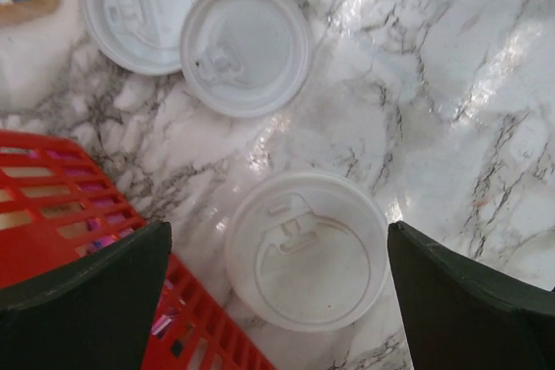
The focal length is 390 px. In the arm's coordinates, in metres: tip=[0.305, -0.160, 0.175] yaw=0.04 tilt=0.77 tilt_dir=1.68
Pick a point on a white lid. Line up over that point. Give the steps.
White lid: pixel (306, 252)
Going straight down, the gripper lands at: (287, 209)
Gap right in the picture: about 0.008 m
Gap up in the picture: about -0.022 m
Picture right, in the arm's axes = (cos(yaw), sin(yaw)) = (cos(0.04), sin(0.04)) = (0.999, 0.040)
Picture up, in the arm's axes = (-sin(yaw), cos(yaw)) = (-0.040, 0.999)
Move = gap right * picture right + gap up * picture up = 0.008 * (0.999, 0.040) + (-0.022) * (-0.040, 0.999) = (0.009, -0.022) m
New position = tip + move = (0.305, -0.160) + (0.009, -0.022) = (0.314, -0.182) m
Distance to move = sqrt(0.009^2 + (-0.022)^2) = 0.024 m
Lined up before moving (within 0.02 m)? 0.024 >= 0.02, so no
